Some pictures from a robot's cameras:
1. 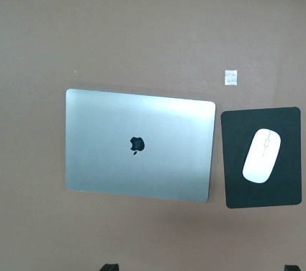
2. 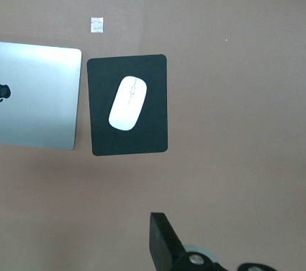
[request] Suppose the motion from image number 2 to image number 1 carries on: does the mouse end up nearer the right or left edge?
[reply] right
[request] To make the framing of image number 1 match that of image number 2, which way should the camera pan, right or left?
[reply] right
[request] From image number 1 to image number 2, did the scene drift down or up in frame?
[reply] up
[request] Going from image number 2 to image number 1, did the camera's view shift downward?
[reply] no
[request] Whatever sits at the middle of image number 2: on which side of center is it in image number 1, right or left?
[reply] right
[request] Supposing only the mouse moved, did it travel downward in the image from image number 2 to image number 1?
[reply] yes
